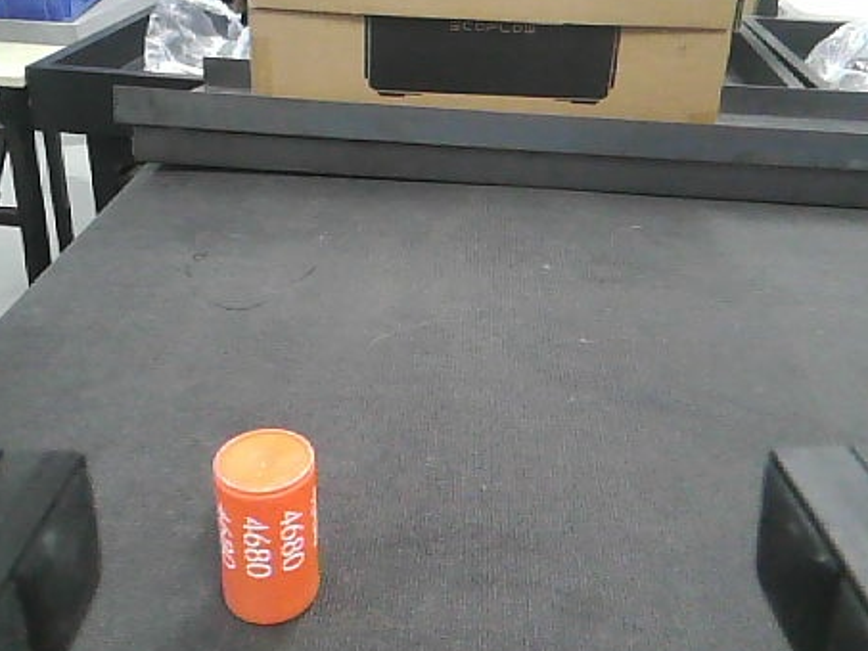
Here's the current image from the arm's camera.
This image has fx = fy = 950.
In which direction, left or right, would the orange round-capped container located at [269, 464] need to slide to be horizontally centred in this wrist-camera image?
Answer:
right
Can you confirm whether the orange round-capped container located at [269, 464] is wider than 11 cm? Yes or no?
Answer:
no
